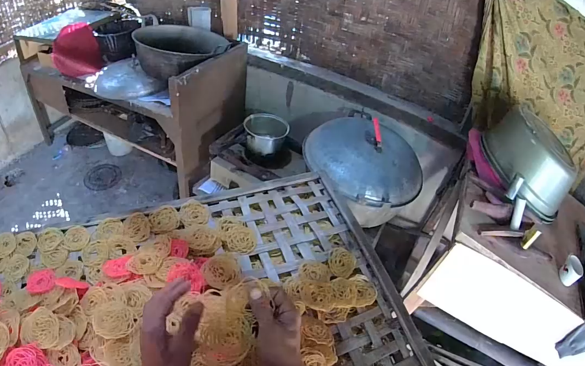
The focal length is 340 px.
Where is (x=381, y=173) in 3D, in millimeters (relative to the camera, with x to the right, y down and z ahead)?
(295, -29, 1077)

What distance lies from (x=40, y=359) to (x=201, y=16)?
65.14 inches

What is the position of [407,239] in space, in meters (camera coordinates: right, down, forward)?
(0.599, 0.279, 1.635)

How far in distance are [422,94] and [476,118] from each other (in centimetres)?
29.9

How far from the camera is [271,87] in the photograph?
1616 millimetres

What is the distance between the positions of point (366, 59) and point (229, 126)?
0.728 meters

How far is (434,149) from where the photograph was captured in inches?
55.21

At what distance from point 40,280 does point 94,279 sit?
4.52 inches

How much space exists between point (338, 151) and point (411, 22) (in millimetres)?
660

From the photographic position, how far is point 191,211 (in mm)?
697

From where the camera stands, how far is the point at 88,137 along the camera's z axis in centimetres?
204.3

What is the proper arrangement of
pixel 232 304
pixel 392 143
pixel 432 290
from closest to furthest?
pixel 232 304, pixel 432 290, pixel 392 143

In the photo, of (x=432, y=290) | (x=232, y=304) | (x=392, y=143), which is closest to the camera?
(x=232, y=304)

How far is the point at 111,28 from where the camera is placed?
1479mm

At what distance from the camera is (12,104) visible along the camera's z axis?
1.525 meters

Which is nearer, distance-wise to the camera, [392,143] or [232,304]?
[232,304]

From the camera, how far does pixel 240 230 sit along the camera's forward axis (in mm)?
687

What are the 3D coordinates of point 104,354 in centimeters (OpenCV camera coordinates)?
(-26.9, 26.6, 40.1)

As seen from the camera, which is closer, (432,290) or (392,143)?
(432,290)

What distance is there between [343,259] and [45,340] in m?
0.575

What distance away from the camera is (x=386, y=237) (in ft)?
5.949

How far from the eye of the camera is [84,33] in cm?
134.0

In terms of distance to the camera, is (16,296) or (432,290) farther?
(432,290)
